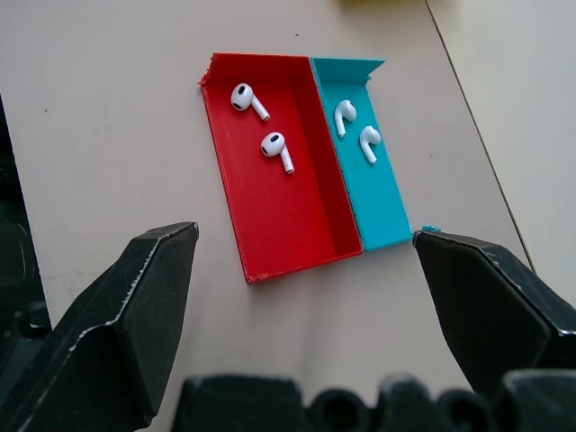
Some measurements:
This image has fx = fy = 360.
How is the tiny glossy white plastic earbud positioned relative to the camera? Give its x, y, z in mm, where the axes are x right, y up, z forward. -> (-7, 48, 244)
